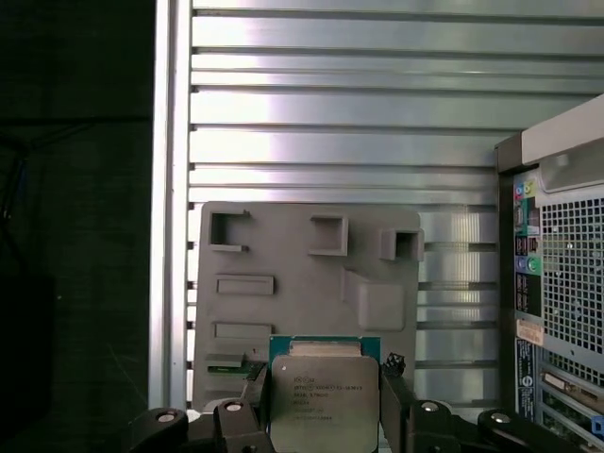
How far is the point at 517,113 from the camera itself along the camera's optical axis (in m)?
0.38

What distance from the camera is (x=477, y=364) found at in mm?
377

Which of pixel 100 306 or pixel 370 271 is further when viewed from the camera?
pixel 100 306

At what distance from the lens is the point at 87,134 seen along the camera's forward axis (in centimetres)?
120.2

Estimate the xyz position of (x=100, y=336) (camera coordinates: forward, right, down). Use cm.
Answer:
(117.9, -63.7, 33.4)

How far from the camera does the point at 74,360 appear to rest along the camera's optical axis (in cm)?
117.8

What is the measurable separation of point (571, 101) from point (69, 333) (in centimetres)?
137.3

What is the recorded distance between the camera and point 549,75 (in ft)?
1.26

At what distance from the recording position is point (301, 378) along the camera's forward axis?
147 mm

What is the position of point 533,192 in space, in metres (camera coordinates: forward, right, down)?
(0.334, 0.210, -0.036)

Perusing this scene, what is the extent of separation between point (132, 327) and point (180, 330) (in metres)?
0.93

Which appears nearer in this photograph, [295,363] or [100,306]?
[295,363]

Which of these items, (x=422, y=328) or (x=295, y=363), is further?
(x=422, y=328)

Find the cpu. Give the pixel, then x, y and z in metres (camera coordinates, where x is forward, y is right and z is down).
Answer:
(325, 401), at (0.147, 0.010, 0.067)

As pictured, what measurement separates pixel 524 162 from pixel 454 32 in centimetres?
16.1

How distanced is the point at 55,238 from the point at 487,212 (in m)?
1.27

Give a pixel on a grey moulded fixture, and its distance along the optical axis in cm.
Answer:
(307, 275), 37.0 cm

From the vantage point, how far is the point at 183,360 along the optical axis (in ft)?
1.22

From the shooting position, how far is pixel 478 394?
0.38 metres
